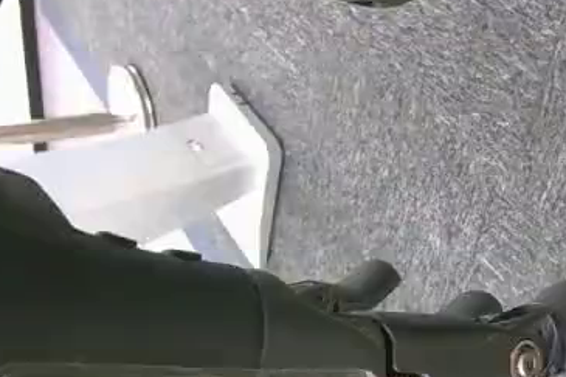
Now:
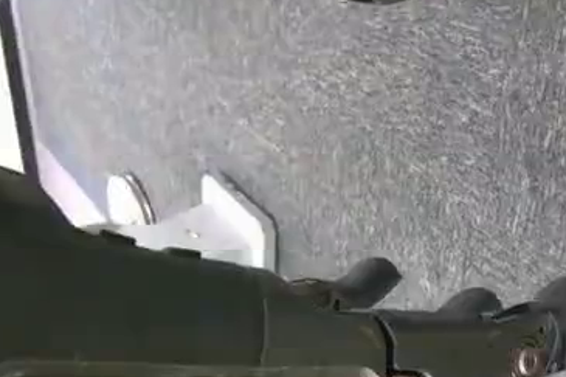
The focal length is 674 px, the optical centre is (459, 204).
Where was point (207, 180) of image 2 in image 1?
[215, 89]
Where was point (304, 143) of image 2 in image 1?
[325, 69]
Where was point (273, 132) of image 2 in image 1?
[293, 51]
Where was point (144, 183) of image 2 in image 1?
[148, 78]
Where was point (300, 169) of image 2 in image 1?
[316, 96]
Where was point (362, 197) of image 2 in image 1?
[379, 137]
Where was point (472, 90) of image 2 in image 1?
[519, 48]
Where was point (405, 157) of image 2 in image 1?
[433, 105]
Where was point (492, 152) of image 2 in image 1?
[531, 119]
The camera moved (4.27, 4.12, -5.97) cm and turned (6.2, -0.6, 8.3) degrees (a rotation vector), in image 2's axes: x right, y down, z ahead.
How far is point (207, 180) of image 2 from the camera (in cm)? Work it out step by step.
Same point in image 1: (215, 89)
Lens distortion: small
Without the rotation = (215, 89) rotated by (-6.2, 0.6, -8.3) degrees = (217, 198)
Parallax in y = 198 - 180 = 18 px
Pixels from centre = 198 - 204 = -6 px
Depth = (focal length * move down - pixels from centre * move ahead) / parallax = (674 * 4.12 - (-6) * (-5.97)) / 18 = (2776.88 - 35.82) / 18 = 2741.06 / 18 = 152.3 cm
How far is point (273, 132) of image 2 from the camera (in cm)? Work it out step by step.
Same point in image 1: (293, 51)
Lens distortion: small
Without the rotation = (293, 51) rotated by (-6.2, 0.6, -8.3) degrees = (288, 151)
Parallax in y = 151 - 132 = 19 px
Pixels from centre = 151 - 204 = -53 px
Depth = (focal length * move down - pixels from centre * move ahead) / parallax = (674 * 4.12 - (-53) * (-5.97)) / 19 = (2776.88 - 316.41) / 19 = 2460.47 / 19 = 129.5 cm
